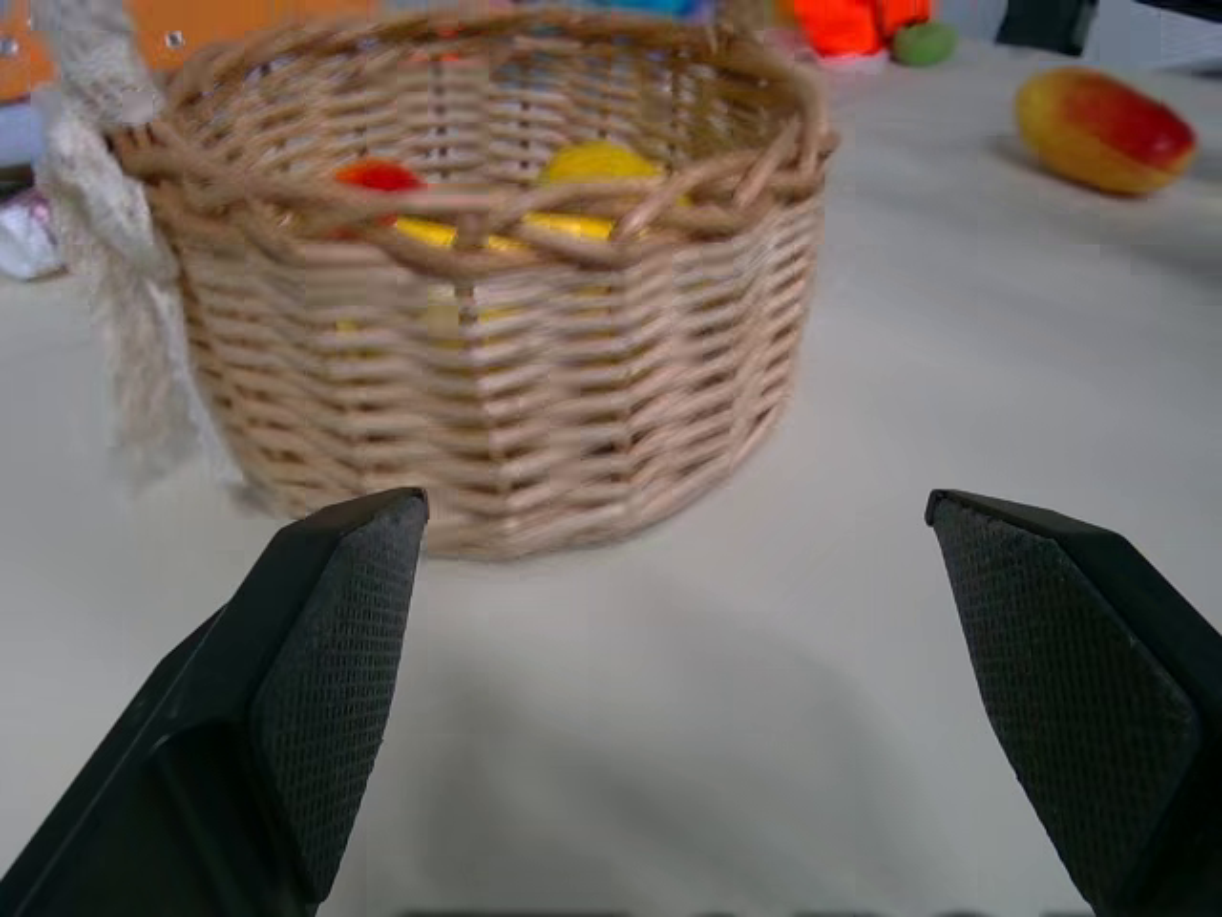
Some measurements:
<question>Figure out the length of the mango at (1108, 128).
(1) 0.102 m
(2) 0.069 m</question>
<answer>1</answer>
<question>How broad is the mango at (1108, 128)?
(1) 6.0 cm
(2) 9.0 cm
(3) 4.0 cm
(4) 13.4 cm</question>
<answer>1</answer>
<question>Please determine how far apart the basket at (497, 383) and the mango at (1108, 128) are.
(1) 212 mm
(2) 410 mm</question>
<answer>2</answer>
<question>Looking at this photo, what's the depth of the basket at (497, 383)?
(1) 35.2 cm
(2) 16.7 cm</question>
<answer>2</answer>
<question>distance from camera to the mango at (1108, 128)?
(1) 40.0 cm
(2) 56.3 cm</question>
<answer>1</answer>
